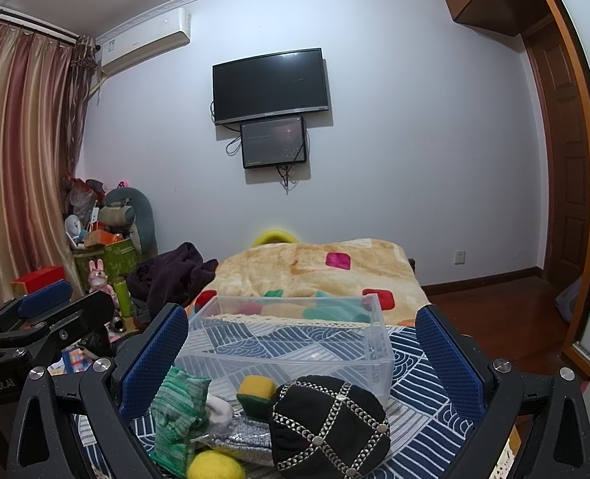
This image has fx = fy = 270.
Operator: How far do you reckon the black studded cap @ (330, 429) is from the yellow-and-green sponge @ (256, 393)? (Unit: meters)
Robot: 0.078 meters
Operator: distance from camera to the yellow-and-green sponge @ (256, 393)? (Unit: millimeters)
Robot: 220 millimeters
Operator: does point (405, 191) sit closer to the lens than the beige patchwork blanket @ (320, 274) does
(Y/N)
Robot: N
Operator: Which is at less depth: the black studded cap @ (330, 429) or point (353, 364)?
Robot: The black studded cap @ (330, 429)
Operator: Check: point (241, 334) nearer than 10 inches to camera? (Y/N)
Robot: N
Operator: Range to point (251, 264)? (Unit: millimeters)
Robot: 952 millimeters
